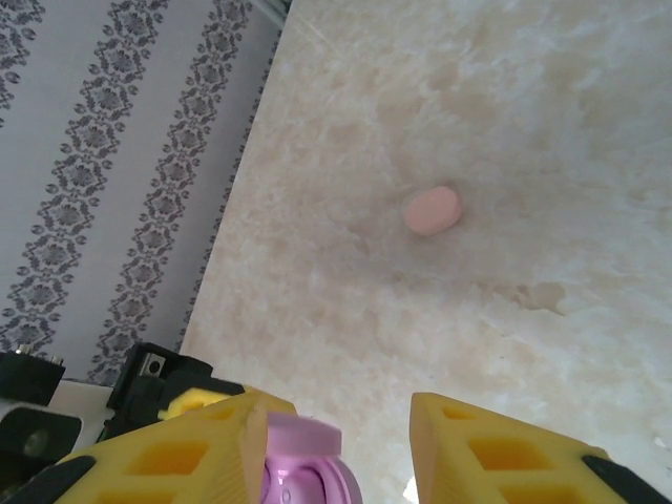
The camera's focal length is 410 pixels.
[INFO] estimated depth of pixel (x=566, y=47): 40 centimeters
[INFO] pixel (x=592, y=96) distance to camera: 37 centimeters
[INFO] closer: pixel (x=225, y=284) or pixel (x=419, y=80): Pixel (x=419, y=80)
